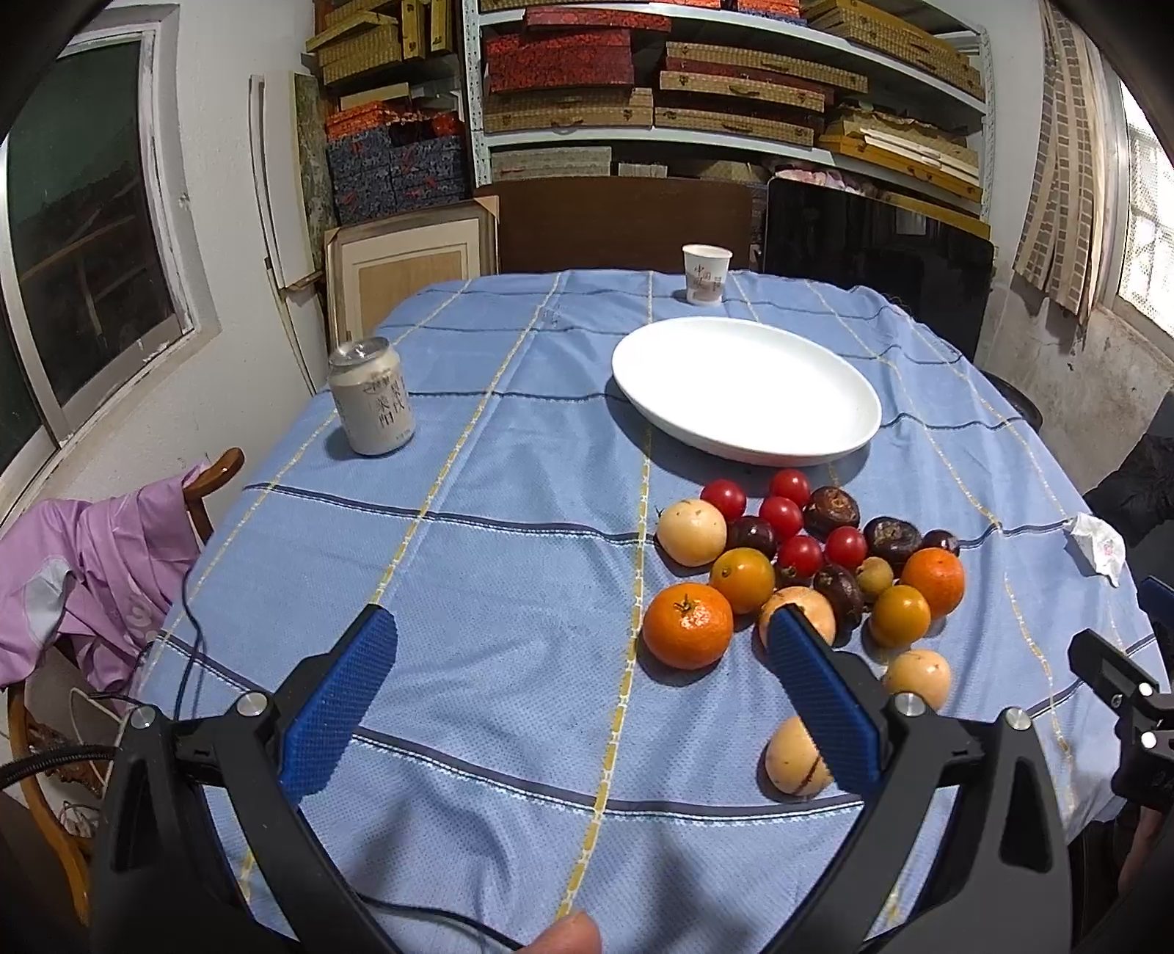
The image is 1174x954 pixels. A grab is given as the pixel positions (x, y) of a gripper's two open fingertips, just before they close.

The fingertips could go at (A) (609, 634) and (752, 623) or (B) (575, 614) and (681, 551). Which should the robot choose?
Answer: A

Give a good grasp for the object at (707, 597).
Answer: [[622, 641], [743, 633]]

